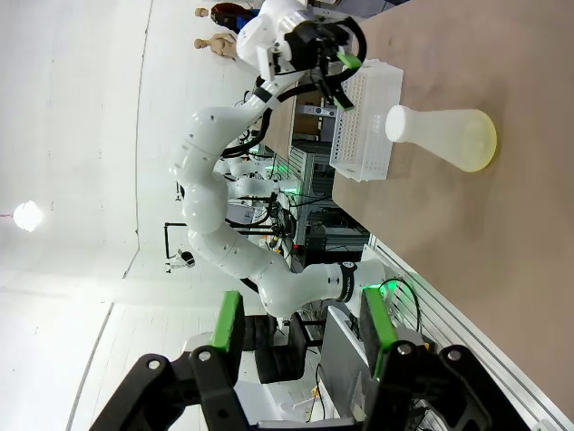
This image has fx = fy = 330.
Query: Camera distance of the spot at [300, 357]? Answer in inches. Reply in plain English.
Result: The camera sees the spot at [300, 357] at a depth of 95.5 in.
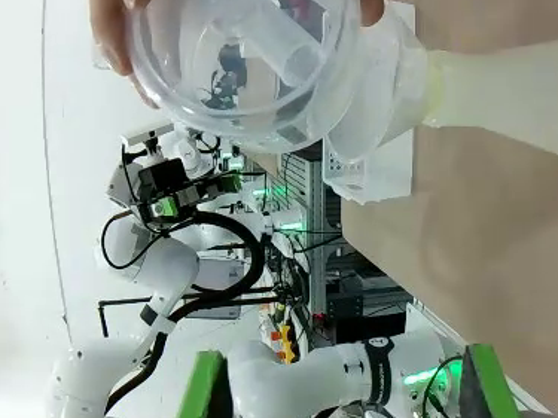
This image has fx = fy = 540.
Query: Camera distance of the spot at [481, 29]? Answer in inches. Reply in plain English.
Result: The camera sees the spot at [481, 29] at a depth of 21.2 in.
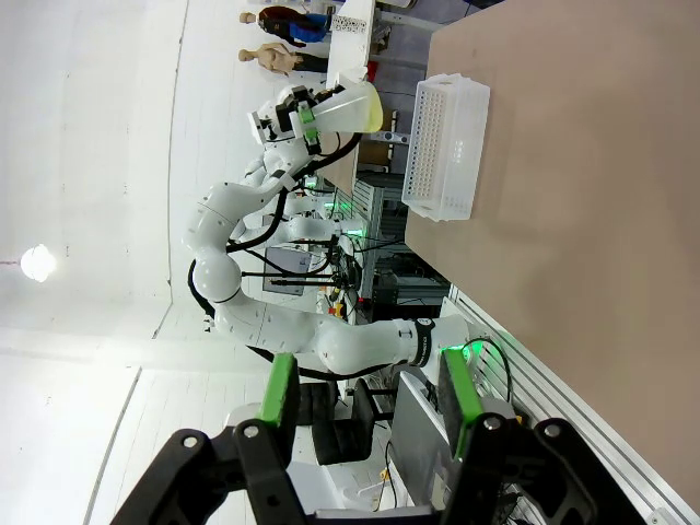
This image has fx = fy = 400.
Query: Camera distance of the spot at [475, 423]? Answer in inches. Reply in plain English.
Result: The camera sees the spot at [475, 423] at a depth of 4.4 in.
